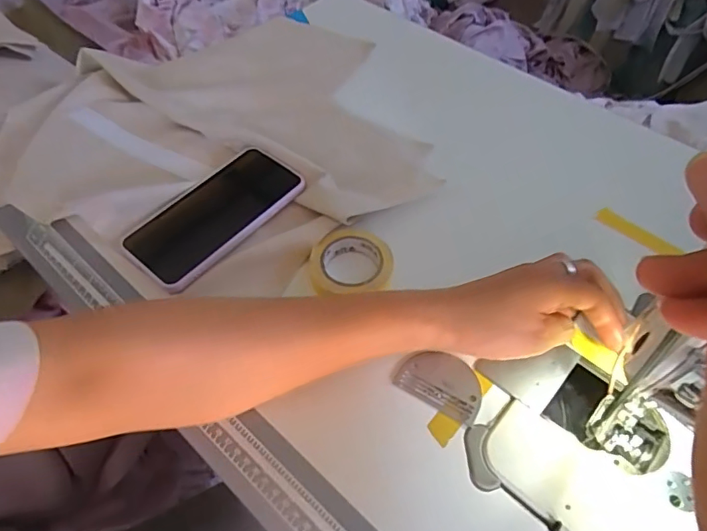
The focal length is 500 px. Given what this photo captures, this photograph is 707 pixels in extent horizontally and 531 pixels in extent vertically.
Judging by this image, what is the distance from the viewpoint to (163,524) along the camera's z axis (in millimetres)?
405

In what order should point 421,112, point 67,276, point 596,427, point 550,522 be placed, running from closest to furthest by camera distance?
1. point 550,522
2. point 596,427
3. point 67,276
4. point 421,112

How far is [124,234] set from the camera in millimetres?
437

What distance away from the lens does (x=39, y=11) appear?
0.99 m

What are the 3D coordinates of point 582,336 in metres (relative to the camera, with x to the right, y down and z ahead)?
(0.180, 0.056, 0.396)

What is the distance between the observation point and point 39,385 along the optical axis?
0.982ft

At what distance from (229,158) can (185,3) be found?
0.85 m

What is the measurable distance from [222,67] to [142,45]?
2.059 ft

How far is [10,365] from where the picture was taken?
265 millimetres

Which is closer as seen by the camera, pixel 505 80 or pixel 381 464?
pixel 381 464

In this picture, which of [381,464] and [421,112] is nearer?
[381,464]

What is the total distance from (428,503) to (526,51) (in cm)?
148.7

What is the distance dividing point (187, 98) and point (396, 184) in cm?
25.7

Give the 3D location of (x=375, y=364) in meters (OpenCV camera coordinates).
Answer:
(0.016, 0.074, 0.377)

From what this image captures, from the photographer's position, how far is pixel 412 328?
332mm

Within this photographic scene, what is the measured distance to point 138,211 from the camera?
43.8cm

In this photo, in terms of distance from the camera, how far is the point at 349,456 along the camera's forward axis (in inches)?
13.56

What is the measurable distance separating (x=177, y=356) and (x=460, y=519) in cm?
20.8

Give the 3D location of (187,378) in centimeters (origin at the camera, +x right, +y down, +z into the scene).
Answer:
(-10.7, 7.3, 32.3)

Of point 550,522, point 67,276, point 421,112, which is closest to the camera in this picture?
point 550,522

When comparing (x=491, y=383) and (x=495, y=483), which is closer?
(x=495, y=483)

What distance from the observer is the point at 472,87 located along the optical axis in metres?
0.63

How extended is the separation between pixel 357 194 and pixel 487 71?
0.966ft
